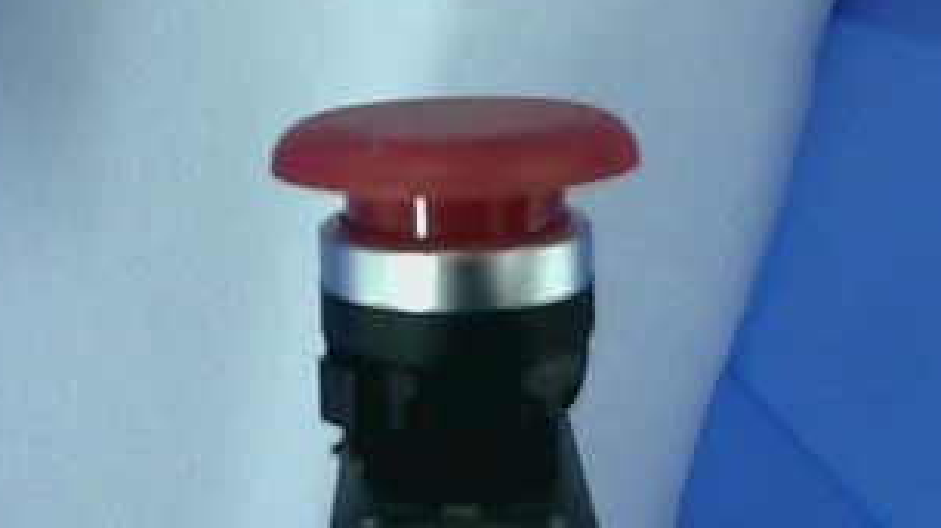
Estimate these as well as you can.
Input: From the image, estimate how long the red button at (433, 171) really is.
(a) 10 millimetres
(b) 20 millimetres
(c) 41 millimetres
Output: c
